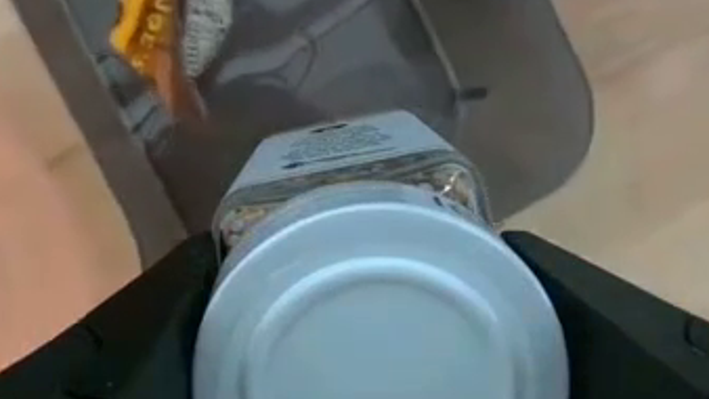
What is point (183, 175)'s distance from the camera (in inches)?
9.99

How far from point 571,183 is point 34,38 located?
220 mm

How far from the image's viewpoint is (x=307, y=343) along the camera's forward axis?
0.248 feet

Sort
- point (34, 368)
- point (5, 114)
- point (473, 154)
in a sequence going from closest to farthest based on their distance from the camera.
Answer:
point (34, 368)
point (5, 114)
point (473, 154)

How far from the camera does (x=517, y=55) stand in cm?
27.7

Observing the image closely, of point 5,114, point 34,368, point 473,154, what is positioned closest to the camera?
point 34,368

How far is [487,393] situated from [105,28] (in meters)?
0.214

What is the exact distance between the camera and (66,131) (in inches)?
9.68

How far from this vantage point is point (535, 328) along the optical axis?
3.09 inches

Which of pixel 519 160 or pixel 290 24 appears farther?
pixel 519 160

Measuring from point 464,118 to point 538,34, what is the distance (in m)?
0.046

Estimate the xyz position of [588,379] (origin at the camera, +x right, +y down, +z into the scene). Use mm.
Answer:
(27, 20, 83)

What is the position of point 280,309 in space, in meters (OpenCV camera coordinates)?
(-0.008, 0.012, 0.074)

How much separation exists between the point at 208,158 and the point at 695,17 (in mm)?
210

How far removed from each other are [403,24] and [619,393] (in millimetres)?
210

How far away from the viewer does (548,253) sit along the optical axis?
3.92 inches

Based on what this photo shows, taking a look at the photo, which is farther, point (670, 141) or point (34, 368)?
point (670, 141)

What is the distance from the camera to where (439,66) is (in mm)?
271

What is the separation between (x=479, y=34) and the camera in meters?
0.273

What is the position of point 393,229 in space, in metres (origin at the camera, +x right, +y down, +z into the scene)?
(0.004, 0.003, 0.076)

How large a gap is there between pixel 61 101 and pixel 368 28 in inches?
4.76

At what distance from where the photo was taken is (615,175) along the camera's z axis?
0.292 metres

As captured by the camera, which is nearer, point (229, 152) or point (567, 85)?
point (229, 152)
